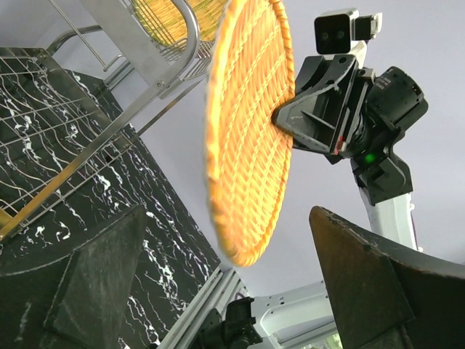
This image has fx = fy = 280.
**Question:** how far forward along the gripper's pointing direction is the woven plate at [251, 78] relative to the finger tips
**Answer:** 9.5 cm or so.

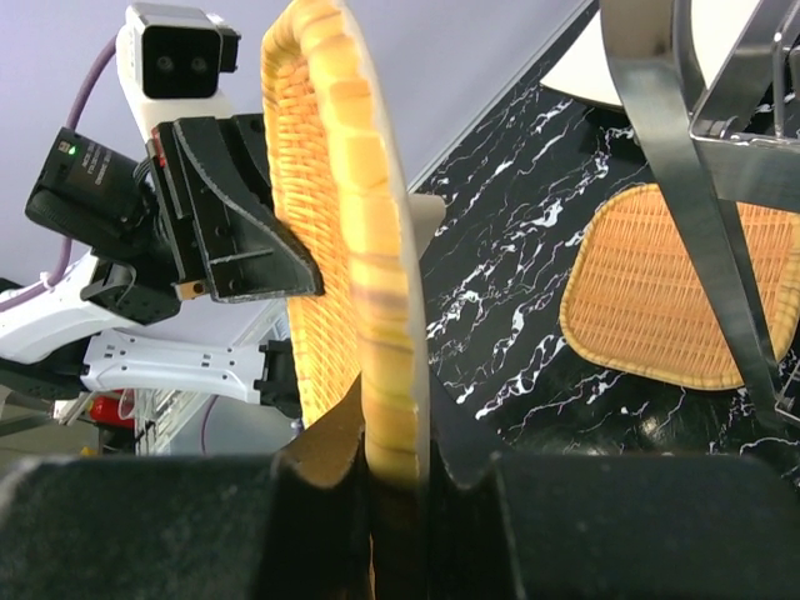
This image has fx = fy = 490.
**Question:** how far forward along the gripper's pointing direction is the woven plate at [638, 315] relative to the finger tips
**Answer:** 20.9 cm or so.

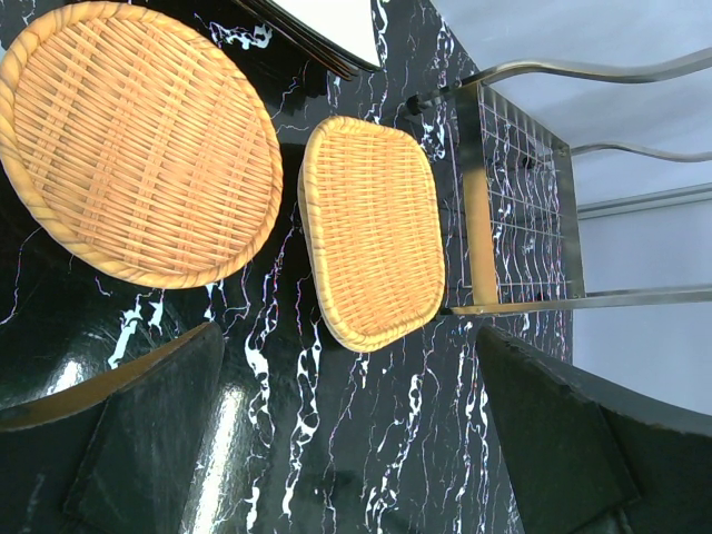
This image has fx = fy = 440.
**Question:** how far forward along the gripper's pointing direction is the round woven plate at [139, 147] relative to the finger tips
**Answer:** 14.4 cm or so.

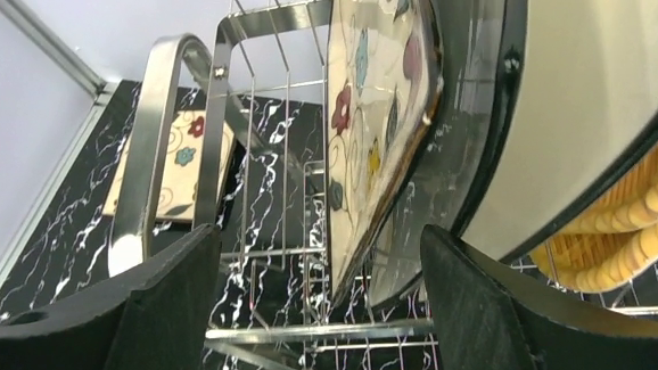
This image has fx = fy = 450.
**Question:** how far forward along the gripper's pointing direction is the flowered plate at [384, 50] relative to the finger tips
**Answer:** 7.4 cm or so.

